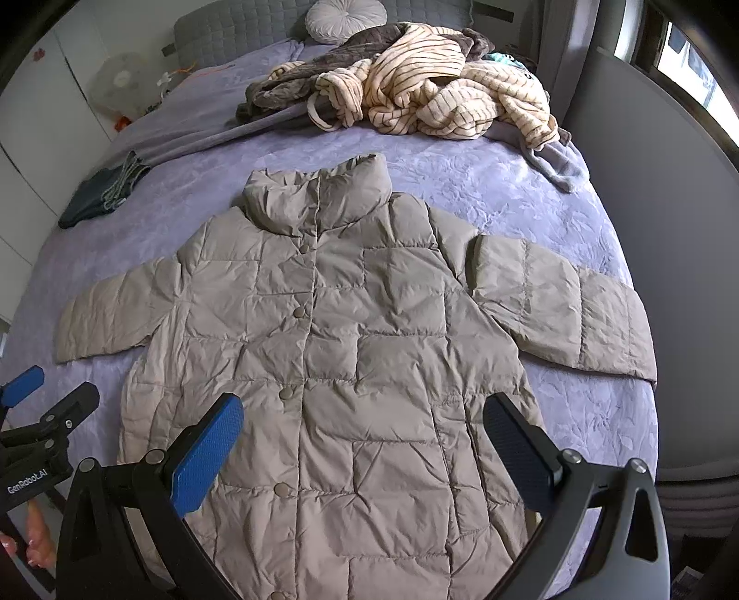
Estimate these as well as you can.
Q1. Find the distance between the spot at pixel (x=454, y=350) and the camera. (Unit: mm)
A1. The camera is 299 mm from the spot at pixel (x=454, y=350).

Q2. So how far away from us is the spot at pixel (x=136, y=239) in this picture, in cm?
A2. I'd estimate 45.7 cm.

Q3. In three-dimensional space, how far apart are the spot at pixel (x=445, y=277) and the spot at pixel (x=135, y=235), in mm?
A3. The distance is about 630 mm.

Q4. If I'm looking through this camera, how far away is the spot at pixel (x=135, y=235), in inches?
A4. It's about 18.2 in away.

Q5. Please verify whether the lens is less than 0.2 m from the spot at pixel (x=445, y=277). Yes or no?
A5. no

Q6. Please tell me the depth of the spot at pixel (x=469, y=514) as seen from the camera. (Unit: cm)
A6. 21.9 cm, roughly.

